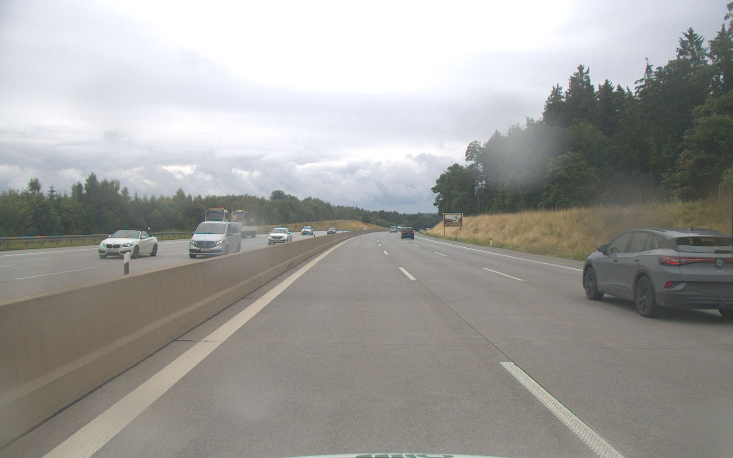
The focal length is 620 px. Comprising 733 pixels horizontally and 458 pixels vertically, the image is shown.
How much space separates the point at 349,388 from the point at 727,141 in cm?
4713

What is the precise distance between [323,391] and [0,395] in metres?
2.69

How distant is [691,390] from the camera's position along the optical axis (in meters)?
6.07

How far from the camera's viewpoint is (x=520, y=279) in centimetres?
1959

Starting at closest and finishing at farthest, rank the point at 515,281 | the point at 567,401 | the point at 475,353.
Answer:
the point at 567,401
the point at 475,353
the point at 515,281

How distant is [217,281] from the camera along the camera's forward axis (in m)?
11.2

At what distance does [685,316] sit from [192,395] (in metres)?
8.11

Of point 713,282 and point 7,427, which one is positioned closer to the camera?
point 7,427

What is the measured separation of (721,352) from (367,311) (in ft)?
18.8

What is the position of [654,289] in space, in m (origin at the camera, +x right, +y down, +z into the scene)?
(5.11, 1.11, 11.17)

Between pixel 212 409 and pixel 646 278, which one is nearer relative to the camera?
pixel 212 409

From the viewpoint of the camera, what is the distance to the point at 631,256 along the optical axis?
12.4 metres

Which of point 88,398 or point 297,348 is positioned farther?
point 297,348

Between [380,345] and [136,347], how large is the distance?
3041mm

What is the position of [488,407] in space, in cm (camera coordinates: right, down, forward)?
(101, 151, 537)

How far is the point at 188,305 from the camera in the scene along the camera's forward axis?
29.8 feet

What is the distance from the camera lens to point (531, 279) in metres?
19.5

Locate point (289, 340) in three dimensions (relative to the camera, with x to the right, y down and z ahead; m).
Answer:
(-1.13, 1.51, 8.48)

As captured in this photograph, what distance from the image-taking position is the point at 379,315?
35.8 ft

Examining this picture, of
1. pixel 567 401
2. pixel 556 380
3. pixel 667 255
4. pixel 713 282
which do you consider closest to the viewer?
pixel 567 401

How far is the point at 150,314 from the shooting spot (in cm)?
749

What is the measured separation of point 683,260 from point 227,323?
24.6ft

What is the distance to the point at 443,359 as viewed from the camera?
24.5 feet
